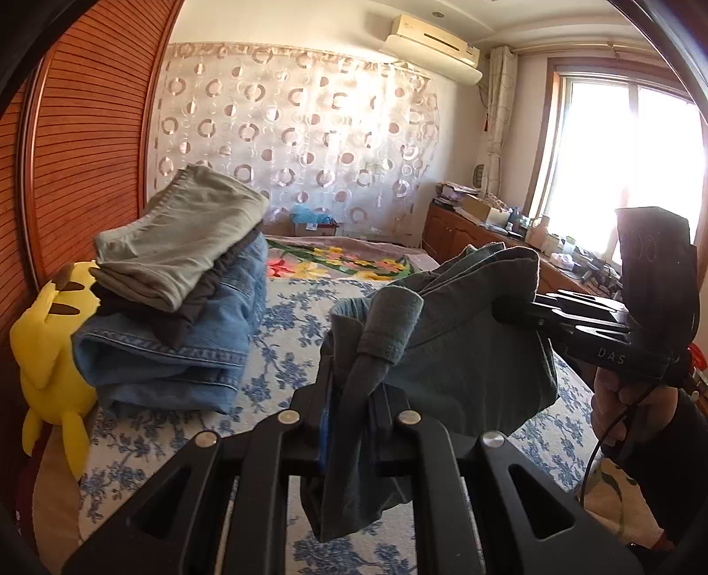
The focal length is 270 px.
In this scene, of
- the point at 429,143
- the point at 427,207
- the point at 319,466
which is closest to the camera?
the point at 319,466

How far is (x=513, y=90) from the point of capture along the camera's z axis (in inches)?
58.03

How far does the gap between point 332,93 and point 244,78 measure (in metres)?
0.677

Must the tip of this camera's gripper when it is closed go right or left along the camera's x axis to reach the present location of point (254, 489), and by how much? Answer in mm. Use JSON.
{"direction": "left", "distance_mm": 22}

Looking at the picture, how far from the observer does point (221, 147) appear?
160.4 cm

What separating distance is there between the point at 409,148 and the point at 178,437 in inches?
90.09

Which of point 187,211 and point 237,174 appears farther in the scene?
point 237,174

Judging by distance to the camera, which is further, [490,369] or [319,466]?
[490,369]

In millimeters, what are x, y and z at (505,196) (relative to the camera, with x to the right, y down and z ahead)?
(1261, -803, 1874)

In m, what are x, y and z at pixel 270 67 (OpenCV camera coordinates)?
(-0.584, -1.627, 1.384)

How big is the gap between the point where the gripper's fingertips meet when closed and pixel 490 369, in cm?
9.8

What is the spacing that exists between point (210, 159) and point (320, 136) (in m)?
0.838

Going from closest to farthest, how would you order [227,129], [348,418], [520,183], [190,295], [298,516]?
1. [348,418]
2. [298,516]
3. [190,295]
4. [227,129]
5. [520,183]

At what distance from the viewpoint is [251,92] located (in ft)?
4.762

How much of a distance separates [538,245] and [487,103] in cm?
144.7

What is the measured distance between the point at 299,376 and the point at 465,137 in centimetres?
253.9

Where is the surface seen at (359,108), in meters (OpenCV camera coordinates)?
(0.058, -1.408, 1.719)

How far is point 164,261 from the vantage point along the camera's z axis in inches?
7.33

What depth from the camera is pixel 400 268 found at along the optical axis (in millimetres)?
1370

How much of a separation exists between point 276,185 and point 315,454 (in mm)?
2086

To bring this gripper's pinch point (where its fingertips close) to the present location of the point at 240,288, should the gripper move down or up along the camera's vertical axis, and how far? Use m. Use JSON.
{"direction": "up", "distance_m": 0.040}

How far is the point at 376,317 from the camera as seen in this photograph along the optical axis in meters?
0.103

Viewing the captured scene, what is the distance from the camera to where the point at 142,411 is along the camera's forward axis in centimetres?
18.6

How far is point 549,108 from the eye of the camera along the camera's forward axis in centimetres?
127.3

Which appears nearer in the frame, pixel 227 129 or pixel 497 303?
pixel 497 303

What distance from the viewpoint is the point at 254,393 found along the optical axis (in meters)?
0.249

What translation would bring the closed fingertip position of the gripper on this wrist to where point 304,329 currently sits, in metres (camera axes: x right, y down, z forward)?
(-0.064, 0.013, 0.230)
